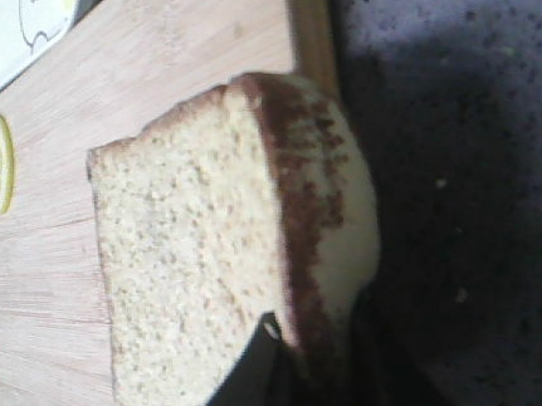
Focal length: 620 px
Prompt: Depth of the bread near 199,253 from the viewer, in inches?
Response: About 5.7 in

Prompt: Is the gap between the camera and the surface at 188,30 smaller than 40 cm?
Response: Yep

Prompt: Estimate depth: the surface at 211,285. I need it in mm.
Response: About 142 mm

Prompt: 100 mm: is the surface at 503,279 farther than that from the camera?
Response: Yep

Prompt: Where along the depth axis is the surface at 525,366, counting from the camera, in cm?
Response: About 13.2 cm

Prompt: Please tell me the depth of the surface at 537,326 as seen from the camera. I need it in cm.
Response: About 13.0 cm

